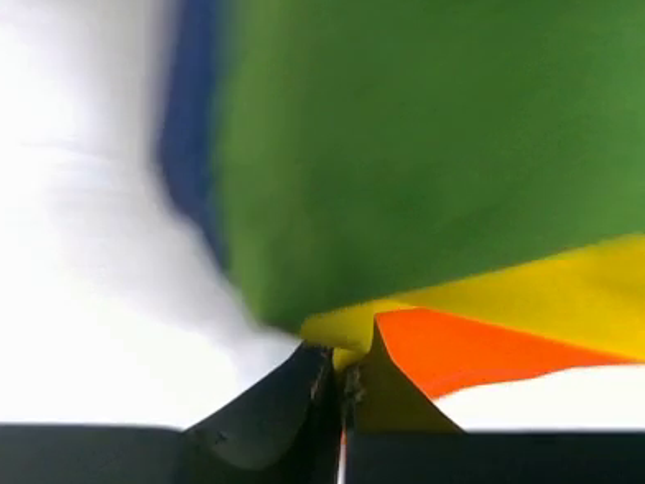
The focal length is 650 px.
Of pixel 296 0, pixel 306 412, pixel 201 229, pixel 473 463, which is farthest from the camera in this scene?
pixel 201 229

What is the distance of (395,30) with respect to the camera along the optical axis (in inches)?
4.31

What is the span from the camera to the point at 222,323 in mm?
157

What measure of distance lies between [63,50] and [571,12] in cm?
8.5

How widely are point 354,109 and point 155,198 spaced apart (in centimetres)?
4.2

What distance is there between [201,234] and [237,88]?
35 mm

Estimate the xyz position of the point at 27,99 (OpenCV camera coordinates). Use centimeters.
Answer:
(-4.7, -2.3, 10.5)

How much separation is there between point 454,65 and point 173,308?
0.08 meters

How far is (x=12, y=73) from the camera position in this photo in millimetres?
102

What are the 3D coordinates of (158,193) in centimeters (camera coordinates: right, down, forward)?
(-3.1, -0.9, 12.6)

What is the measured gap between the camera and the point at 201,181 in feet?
0.42

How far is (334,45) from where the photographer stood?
11.0 cm

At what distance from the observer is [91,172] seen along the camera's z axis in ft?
0.39

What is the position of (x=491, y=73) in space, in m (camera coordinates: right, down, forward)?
(0.032, -0.032, 0.119)

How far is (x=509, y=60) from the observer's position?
117 millimetres

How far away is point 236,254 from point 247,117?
3.3cm

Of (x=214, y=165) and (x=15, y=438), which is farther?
(x=214, y=165)

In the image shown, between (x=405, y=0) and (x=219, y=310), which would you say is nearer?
(x=405, y=0)

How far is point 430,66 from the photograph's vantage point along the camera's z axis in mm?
116

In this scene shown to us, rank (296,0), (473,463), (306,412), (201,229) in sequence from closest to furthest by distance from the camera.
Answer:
(473,463) → (306,412) → (296,0) → (201,229)

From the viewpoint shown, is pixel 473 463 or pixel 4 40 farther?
pixel 4 40

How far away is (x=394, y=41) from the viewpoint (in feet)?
0.36
